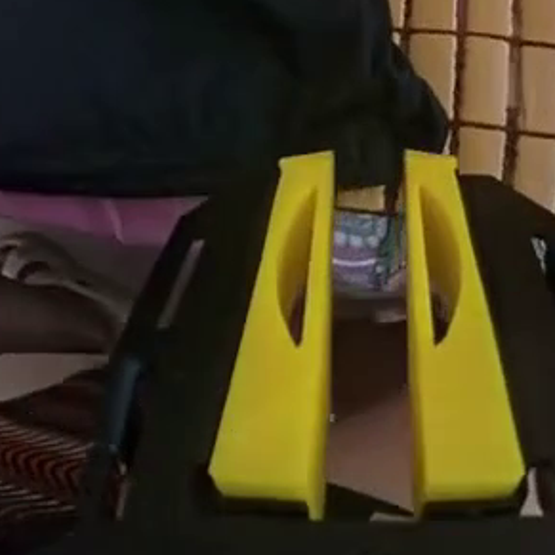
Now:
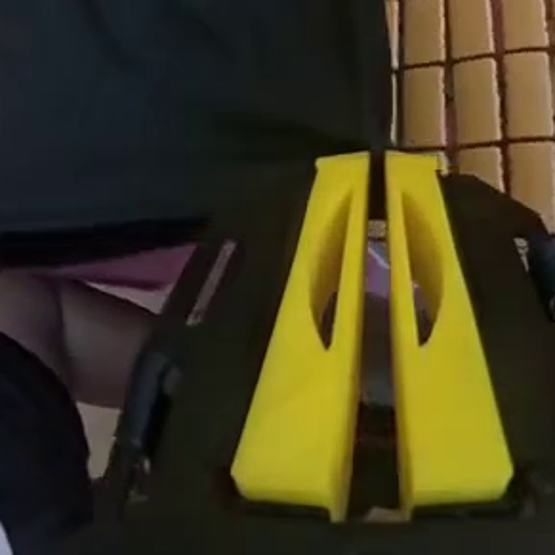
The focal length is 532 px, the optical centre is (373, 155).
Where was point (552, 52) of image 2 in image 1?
[513, 44]
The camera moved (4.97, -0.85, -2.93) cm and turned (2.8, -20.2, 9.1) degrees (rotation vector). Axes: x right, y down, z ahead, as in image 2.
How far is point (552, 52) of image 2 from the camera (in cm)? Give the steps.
In image 1: (513, 44)
Lens distortion: too large to triangulate
Estimated depth: about 22.7 cm
